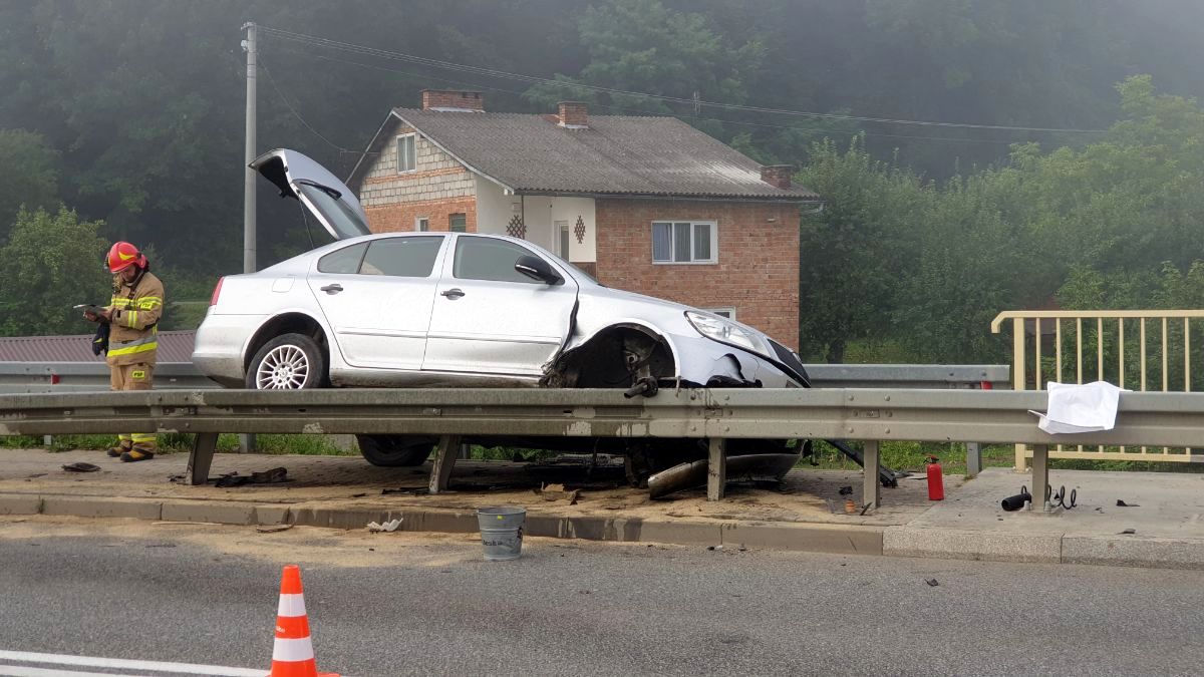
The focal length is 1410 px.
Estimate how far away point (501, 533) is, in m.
7.883
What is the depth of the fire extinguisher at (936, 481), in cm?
913.3
